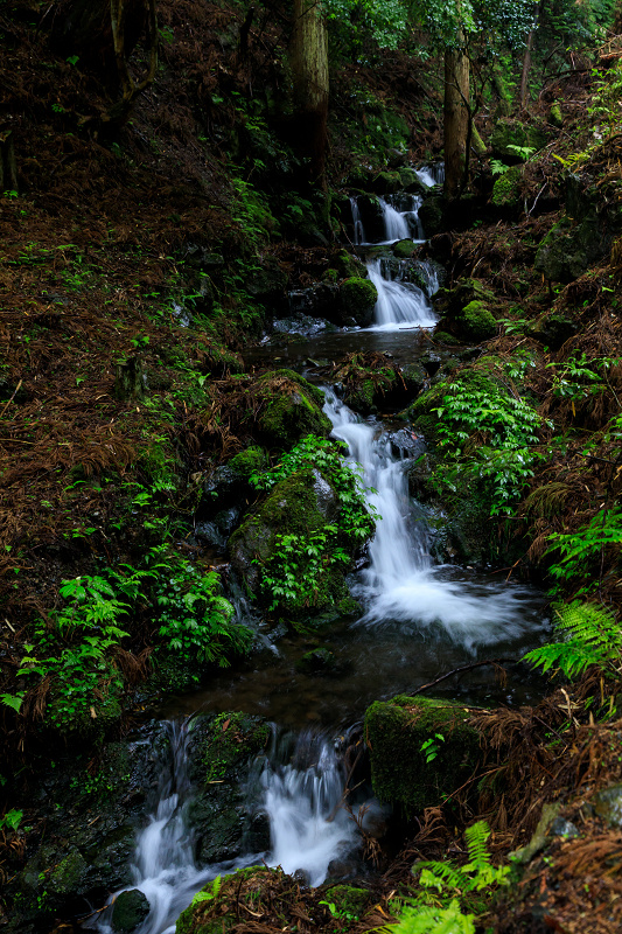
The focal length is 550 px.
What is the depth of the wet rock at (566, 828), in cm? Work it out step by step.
Endpoints: (550, 826), (579, 833)
Real size: about 9.1 cm
Apparent size = sqrt((579 - 550)^2 + (833 - 826)^2) = 30 px
Depth = focal length * real size / apparent size = 550 * 9.1 / 30 = 166.8 cm
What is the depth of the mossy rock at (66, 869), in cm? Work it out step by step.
Endpoints: (79, 851), (53, 892)
Real size: about 28.7 cm
Apparent size = sqrt((79 - 53)^2 + (892 - 851)^2) = 49 px
Depth = focal length * real size / apparent size = 550 * 28.7 / 49 = 322.1 cm
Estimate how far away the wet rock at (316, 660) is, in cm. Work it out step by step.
Endpoints: (296, 665), (335, 665)
Real size: about 32.7 cm
Apparent size = 335 - 296 = 39 px
Depth = focal length * real size / apparent size = 550 * 32.7 / 39 = 461.2 cm
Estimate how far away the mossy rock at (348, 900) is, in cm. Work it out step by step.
Endpoints: (320, 902), (368, 902)
Real size: about 22.7 cm
Apparent size = 368 - 320 = 48 px
Depth = focal length * real size / apparent size = 550 * 22.7 / 48 = 260.1 cm
